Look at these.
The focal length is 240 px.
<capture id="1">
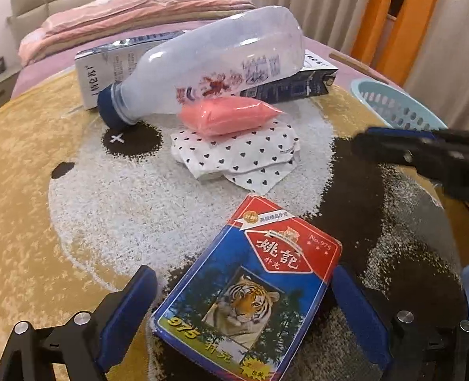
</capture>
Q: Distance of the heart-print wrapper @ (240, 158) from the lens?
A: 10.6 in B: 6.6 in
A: B
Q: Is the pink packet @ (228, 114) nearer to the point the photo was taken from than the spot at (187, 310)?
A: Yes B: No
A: B
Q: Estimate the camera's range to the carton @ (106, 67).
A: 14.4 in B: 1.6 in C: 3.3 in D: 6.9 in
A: D
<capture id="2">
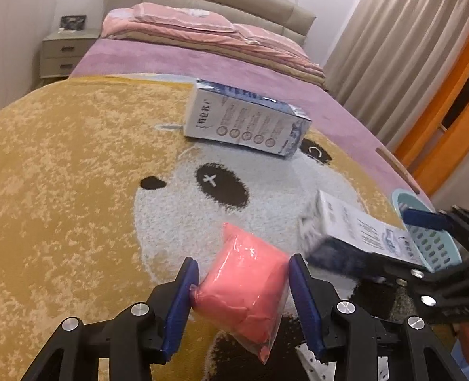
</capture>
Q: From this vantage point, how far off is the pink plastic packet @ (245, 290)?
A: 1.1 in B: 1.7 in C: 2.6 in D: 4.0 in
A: D
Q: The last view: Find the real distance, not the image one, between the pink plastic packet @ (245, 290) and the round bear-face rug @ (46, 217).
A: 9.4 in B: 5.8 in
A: B
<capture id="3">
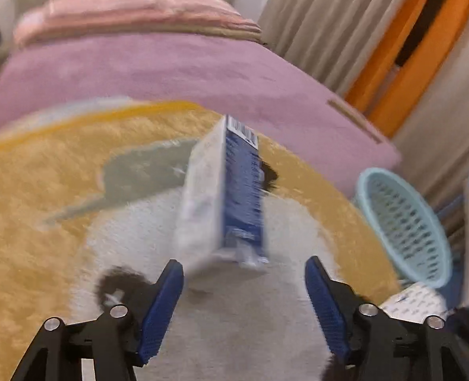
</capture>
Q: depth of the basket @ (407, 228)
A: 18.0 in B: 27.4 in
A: A
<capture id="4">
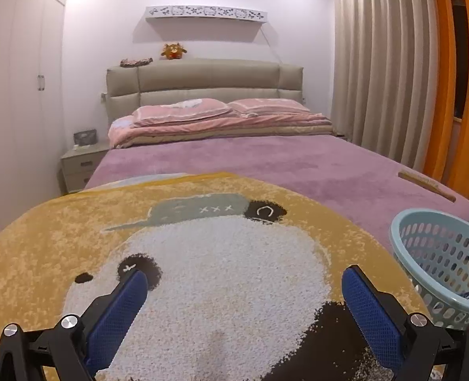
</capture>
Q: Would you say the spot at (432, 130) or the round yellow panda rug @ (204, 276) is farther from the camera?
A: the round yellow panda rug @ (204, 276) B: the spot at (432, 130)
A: B
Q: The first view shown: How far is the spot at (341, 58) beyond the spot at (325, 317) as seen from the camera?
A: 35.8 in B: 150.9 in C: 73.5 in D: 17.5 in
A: A
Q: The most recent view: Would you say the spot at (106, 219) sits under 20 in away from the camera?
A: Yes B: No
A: A
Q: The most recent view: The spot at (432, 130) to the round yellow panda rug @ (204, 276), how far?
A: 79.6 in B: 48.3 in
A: A
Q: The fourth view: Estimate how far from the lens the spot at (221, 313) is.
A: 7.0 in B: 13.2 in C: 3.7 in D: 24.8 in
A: A
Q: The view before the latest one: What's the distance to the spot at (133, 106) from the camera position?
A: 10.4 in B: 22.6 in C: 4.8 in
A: A
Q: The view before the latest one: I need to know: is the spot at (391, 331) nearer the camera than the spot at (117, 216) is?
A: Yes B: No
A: A
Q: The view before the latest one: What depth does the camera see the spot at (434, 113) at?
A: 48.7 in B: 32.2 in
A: A
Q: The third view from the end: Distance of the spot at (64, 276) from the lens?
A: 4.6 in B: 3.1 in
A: A
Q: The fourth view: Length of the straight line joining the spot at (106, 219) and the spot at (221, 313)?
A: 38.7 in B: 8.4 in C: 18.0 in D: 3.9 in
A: B
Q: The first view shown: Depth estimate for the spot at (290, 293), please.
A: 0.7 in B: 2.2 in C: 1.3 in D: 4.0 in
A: D
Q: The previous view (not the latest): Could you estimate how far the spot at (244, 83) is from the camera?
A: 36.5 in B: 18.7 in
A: A
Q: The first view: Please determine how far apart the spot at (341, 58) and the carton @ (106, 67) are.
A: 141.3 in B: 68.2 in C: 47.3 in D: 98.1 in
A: C
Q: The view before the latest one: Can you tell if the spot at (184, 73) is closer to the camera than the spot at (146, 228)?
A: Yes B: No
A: B
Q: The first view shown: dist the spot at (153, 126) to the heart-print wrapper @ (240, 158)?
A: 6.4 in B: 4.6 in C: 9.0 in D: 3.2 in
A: D
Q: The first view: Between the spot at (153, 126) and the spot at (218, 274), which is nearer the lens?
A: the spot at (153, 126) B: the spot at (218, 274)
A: B
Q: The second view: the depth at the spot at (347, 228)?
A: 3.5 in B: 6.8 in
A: B
